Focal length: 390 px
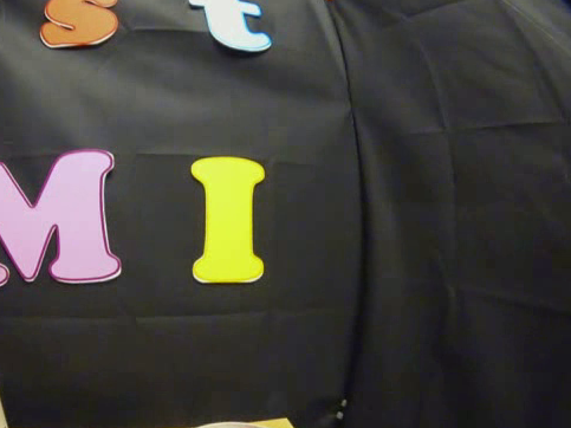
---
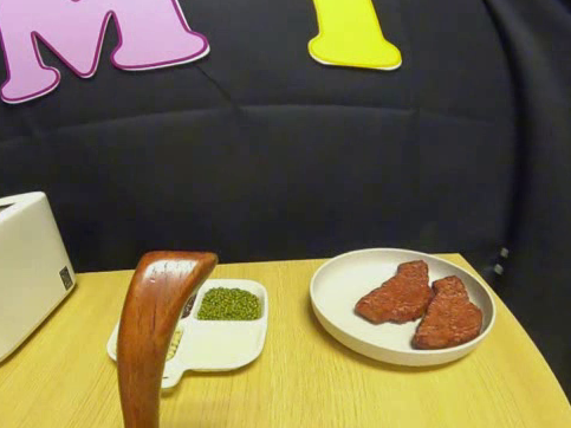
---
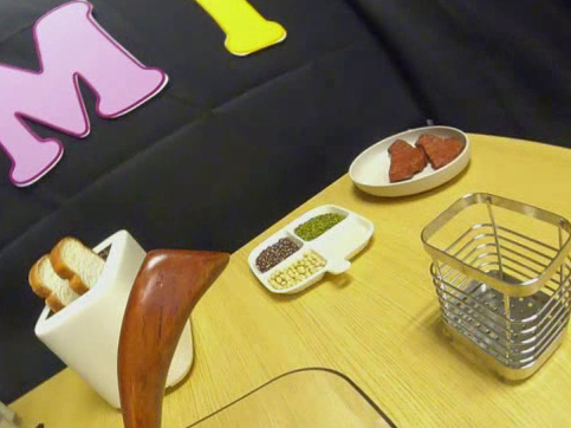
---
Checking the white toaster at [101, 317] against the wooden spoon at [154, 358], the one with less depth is the wooden spoon.
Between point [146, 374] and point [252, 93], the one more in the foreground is point [146, 374].
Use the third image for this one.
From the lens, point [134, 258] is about 43.5cm away.
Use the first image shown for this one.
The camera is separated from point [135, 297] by 71.0cm.
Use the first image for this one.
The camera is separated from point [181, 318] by 74.7cm.
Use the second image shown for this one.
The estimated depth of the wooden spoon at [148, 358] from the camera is 9.5cm.
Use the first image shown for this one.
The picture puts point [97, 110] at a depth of 73.4cm.
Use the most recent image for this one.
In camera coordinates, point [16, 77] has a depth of 53.1cm.
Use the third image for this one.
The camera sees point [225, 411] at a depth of 32.6cm.
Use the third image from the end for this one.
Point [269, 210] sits 86.7cm from the camera.
